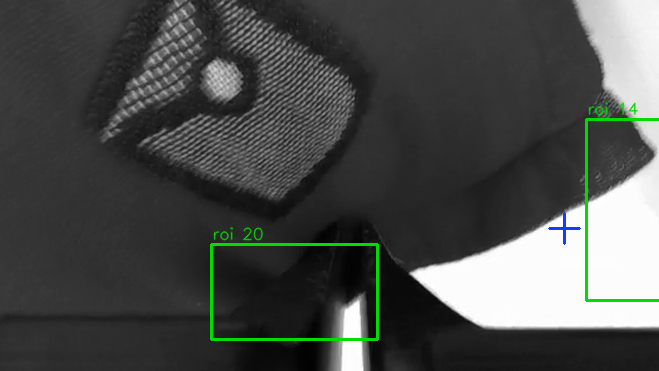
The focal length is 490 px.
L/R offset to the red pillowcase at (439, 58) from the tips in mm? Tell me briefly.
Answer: Something like 23 mm right.
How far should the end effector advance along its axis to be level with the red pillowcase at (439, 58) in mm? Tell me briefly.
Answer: 21 mm.
